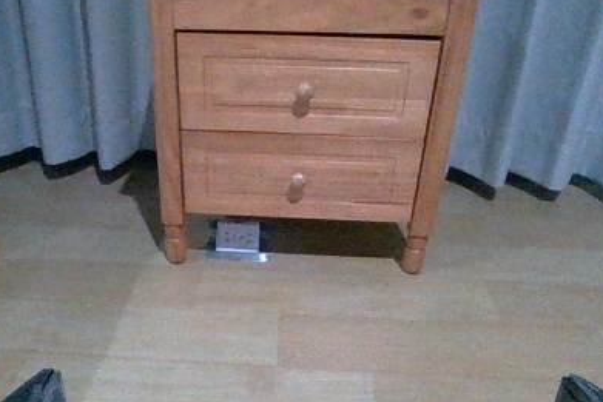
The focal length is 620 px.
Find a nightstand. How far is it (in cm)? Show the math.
Pixel: (309, 62)
Opposite edges: (154, 97), (456, 109)
Span in pixels = √((456 - 154)² + (109 - 97)²) = 302 px
True span ≈ 43.3 cm
Distance = focal length × true span / span in pixels = 620 × 43.3 / 302 = 88.9 cm
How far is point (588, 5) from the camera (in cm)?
106.7
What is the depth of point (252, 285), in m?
1.044
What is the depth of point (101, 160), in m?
1.273
